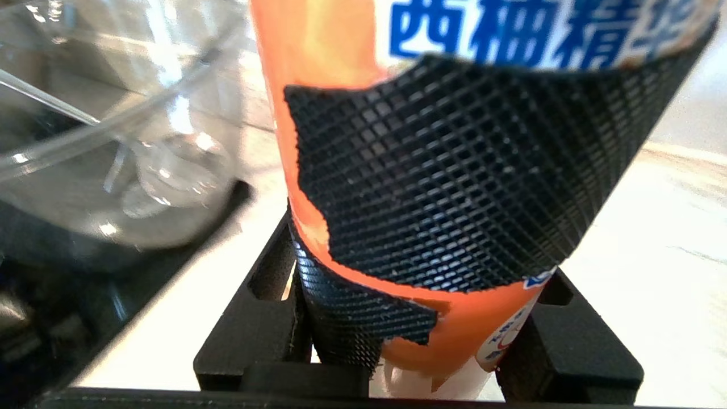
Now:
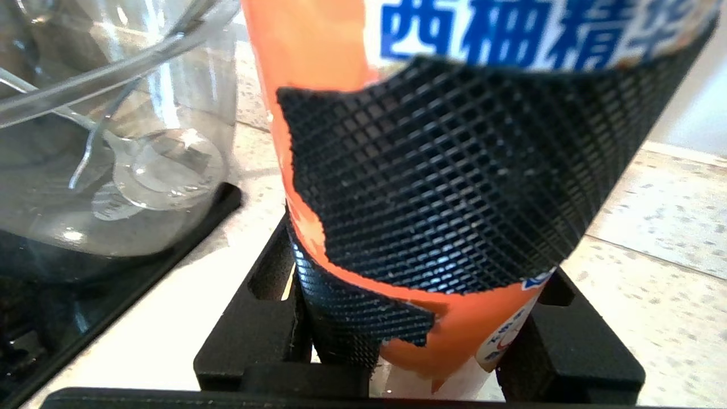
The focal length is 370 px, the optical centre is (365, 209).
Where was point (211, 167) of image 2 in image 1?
[222, 166]
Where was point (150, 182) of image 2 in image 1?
[173, 182]
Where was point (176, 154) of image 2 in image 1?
[193, 156]
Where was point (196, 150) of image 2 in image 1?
[210, 153]
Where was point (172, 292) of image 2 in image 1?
[196, 278]
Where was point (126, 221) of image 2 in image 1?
[153, 218]
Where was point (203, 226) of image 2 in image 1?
[220, 218]
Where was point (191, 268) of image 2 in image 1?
[211, 256]
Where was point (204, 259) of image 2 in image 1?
[222, 247]
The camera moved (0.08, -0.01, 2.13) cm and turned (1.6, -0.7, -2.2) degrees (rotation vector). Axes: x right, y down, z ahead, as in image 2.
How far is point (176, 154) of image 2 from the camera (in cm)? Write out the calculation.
Same point in image 1: (193, 156)
Lens distortion: small
With the camera's turn undone = (193, 156) rotated by (-1.6, 0.7, 2.2) degrees = (201, 160)
Disparity in x = 201 - 176 = 25 px
Pixels from centre = 201 - 365 = -164 px
Depth = (focal length * move right - pixels from centre * move ahead) / disparity = (370 * 0.08 - (-164) * 2.13) / 25 = (29.6 - (-349.32)) / 25 = 378.92 / 25 = 15.2 cm
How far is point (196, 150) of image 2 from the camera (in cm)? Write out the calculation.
Same point in image 1: (210, 153)
Lens distortion: small
With the camera's turn undone = (210, 153) rotated by (-1.6, 0.7, 2.2) degrees = (218, 158)
Disparity in x = 218 - 196 = 22 px
Pixels from centre = 218 - 365 = -147 px
Depth = (focal length * move right - pixels from centre * move ahead) / disparity = (370 * 0.08 - (-147) * 2.13) / 22 = (29.6 - (-313.11)) / 22 = 342.71 / 22 = 15.6 cm
